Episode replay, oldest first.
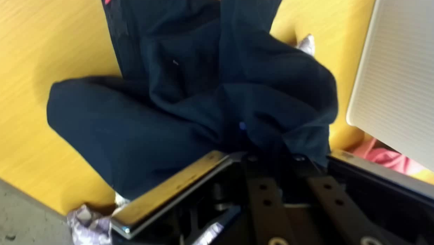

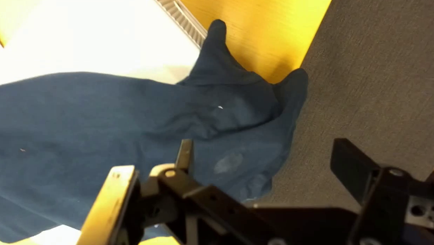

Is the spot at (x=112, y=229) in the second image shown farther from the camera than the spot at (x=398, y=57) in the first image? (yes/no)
No
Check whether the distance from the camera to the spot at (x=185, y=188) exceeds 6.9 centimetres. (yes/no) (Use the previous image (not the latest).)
Yes
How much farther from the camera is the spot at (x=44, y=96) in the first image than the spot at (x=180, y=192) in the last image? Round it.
18 centimetres
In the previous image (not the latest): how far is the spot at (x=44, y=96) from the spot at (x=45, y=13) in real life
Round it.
Around 9 centimetres
